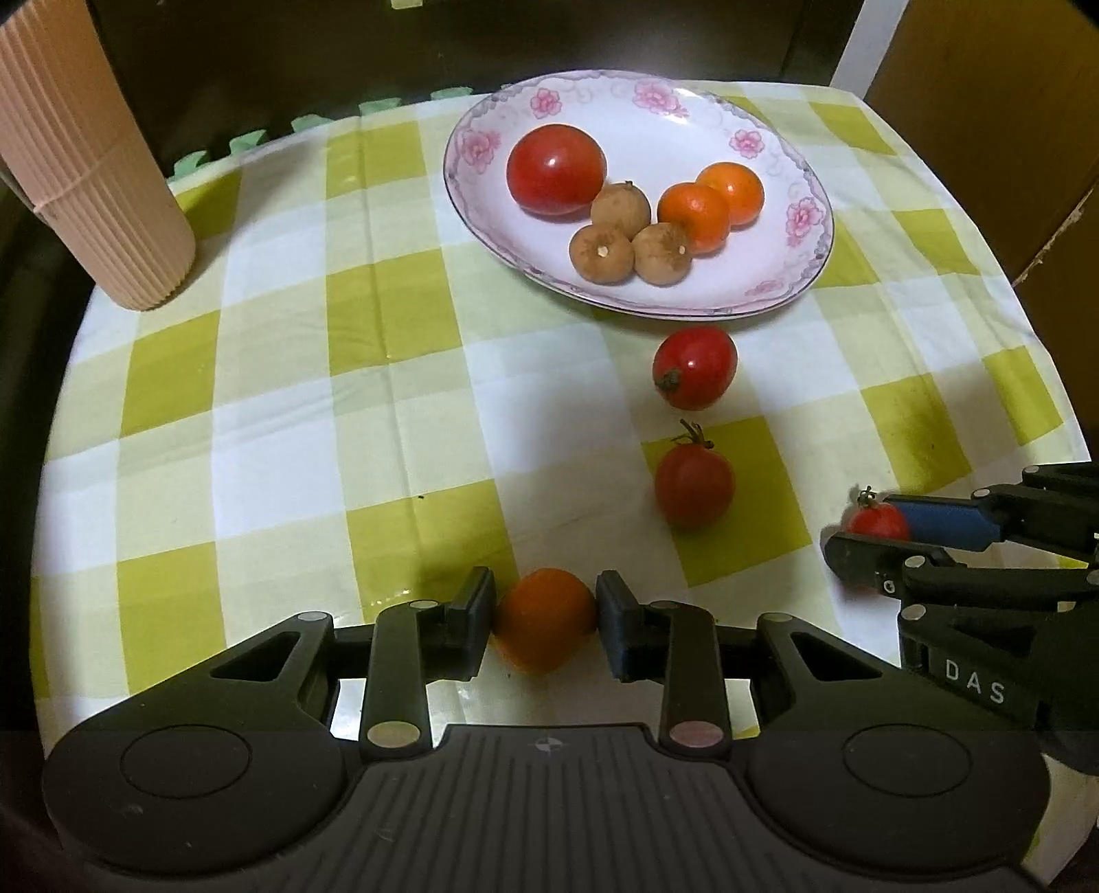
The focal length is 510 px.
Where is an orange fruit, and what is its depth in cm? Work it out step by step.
Position in the image: (547, 615)
Opposite edges: (507, 658), (580, 580)
Span in pixels = sqrt((580 - 507)^2 + (658 - 580)^2) = 107 px
Actual span: about 3.0 cm
Depth = focal length * actual span / span in pixels = 510 * 3.0 / 107 = 14.3 cm
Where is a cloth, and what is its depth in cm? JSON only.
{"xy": [356, 411], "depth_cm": 18.6}
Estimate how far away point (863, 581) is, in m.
0.152
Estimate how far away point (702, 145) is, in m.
0.236
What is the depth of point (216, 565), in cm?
16.0
